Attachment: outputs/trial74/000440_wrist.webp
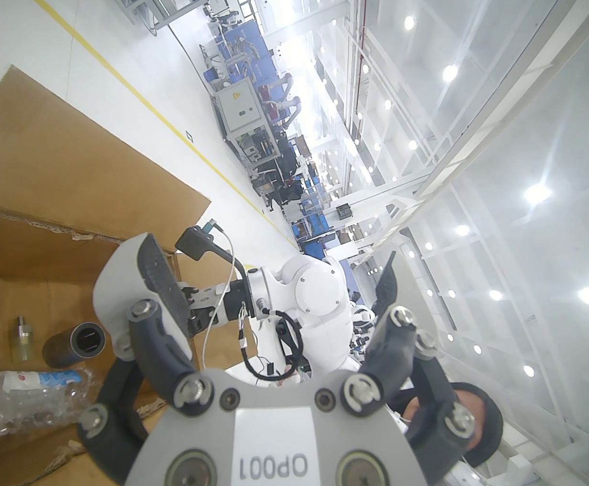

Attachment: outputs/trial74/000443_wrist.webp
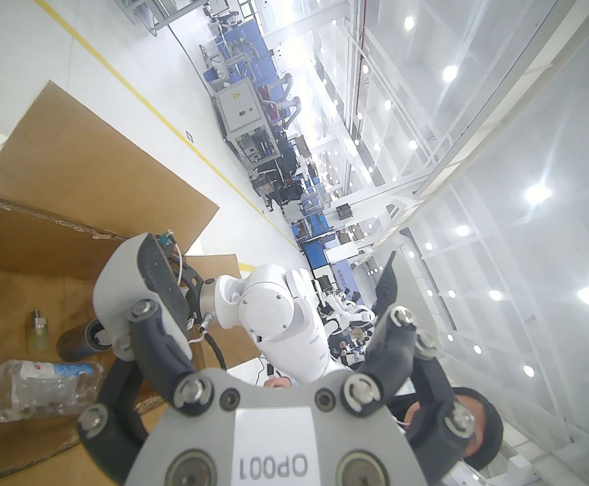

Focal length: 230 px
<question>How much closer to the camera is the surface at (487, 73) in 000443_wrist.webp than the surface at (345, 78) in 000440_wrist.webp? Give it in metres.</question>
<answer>3.55m</answer>
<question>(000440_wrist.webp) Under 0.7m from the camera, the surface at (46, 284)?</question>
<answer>Yes</answer>
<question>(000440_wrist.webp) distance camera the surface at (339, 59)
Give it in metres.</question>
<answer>7.10m</answer>
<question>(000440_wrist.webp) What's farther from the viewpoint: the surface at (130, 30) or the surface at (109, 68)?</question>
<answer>The surface at (130, 30)</answer>
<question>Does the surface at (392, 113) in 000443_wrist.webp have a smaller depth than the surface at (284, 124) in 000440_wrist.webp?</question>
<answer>No</answer>
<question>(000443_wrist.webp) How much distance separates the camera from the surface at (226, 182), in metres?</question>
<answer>3.39m</answer>
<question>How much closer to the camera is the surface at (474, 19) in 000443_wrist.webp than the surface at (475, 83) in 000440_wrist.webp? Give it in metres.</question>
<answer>0.69m</answer>
